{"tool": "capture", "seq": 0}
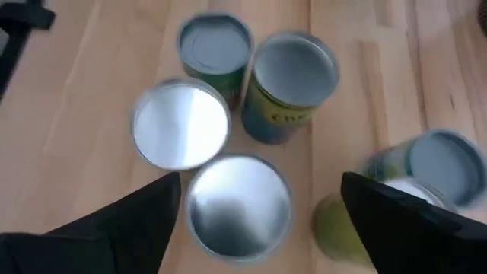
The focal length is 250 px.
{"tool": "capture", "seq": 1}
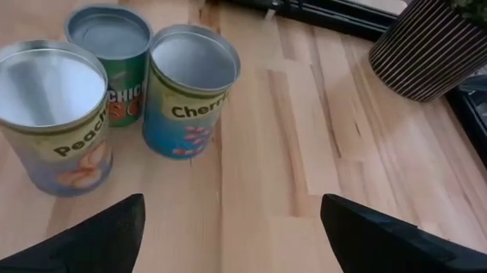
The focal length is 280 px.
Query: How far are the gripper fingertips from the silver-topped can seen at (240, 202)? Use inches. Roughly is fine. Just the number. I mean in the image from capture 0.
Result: 2
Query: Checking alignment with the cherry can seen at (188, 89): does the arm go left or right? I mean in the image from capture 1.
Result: left
